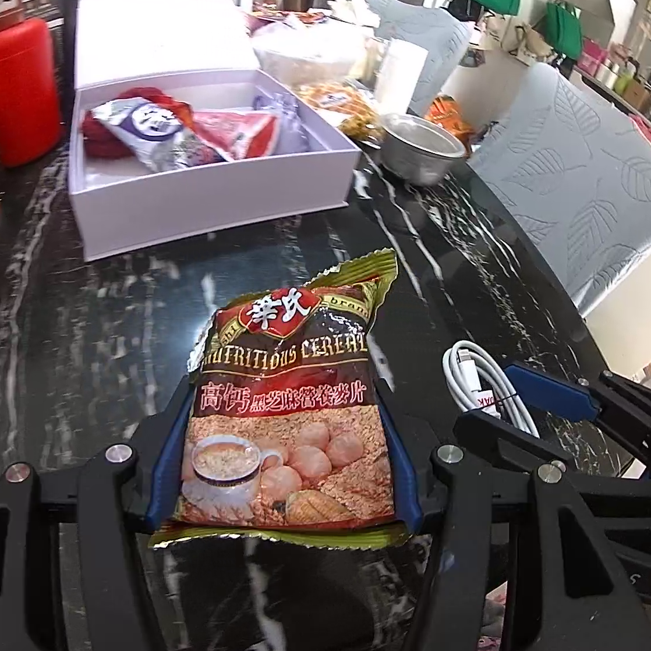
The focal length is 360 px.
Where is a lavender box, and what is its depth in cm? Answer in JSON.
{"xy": [218, 200], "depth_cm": 24.8}
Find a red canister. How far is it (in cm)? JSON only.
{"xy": [17, 89], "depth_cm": 23.4}
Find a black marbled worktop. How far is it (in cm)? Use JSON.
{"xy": [49, 339], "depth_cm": 18.9}
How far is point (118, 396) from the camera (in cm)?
17.7
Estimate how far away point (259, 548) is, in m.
0.14
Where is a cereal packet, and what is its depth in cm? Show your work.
Position in the image: (285, 415)
Edges: (194, 393), (374, 392)
Apparent size = √((374 - 194)² + (393 - 392)²) = 180 px
Real size ≈ 4.9 cm
Distance from the camera = focal length · real size / apparent size = 360 · 4.9 / 180 = 9.8 cm
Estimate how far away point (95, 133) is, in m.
0.28
